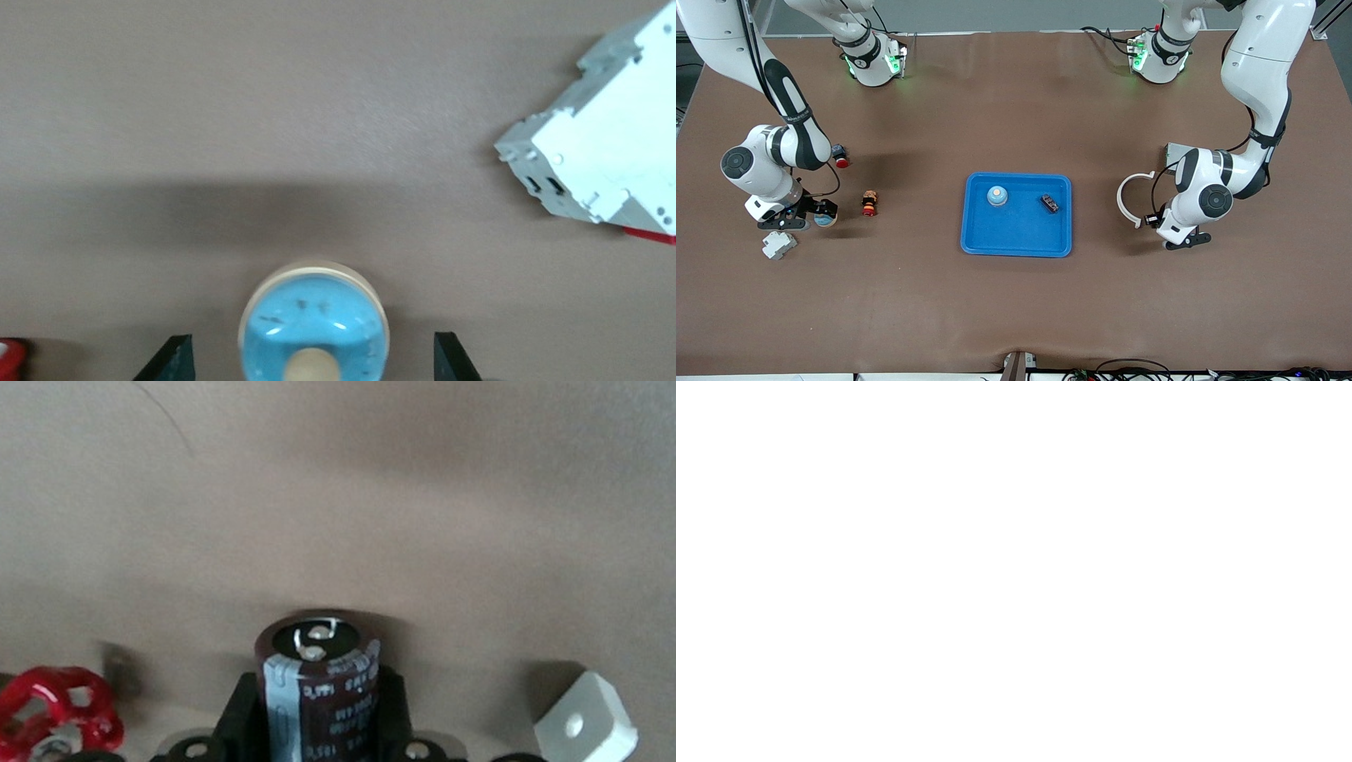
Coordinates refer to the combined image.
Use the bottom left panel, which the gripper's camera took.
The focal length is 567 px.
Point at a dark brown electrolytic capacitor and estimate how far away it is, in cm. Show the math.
Location: (321, 719)
Edges: (268, 724), (375, 724)
Size in pixels = 375 - 268 = 107 px
Real size ≈ 2.5 cm
Distance from the camera = focal length * real size / size in pixels = 567 * 2.5 / 107 = 13.2 cm
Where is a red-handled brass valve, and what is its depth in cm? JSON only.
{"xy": [25, 725], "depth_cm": 13.5}
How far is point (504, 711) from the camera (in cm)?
15.7
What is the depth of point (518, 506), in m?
0.14
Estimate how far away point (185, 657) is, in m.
0.16
